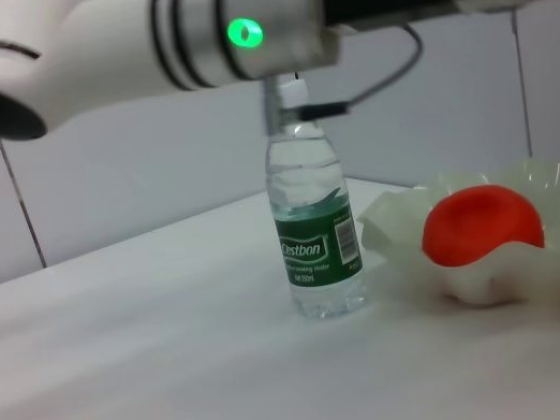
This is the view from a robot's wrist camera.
which one is more distant the spot at (406,60) or the bottle at (313,231)
Reply in plain English.
The spot at (406,60), it's more distant.
which one is more distant the spot at (286,138) or the spot at (336,405)
Reply in plain English.
The spot at (286,138), it's more distant.
which one is more distant the spot at (400,315) or the spot at (344,417)
Reply in plain English.
The spot at (400,315), it's more distant.
